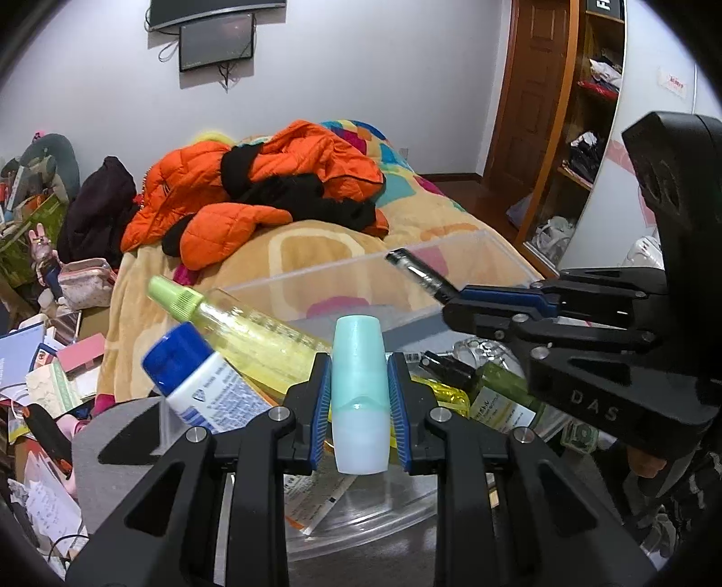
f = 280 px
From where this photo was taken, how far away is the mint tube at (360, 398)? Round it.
10 centimeters, roughly.
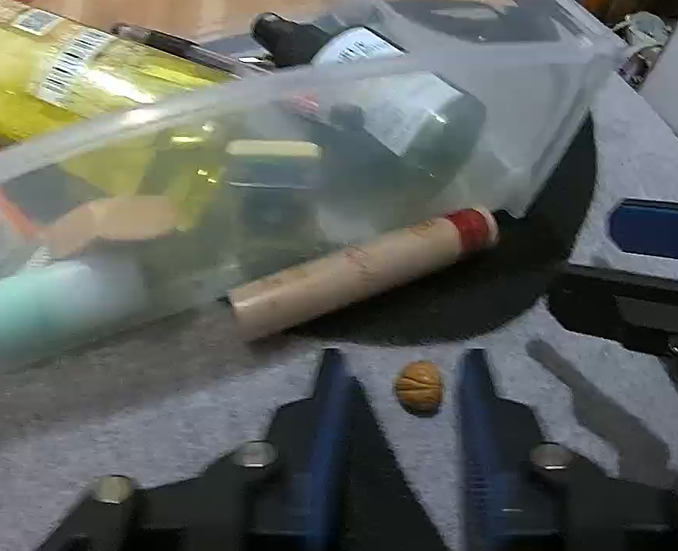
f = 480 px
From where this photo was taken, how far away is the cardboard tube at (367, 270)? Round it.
13 centimeters, roughly.
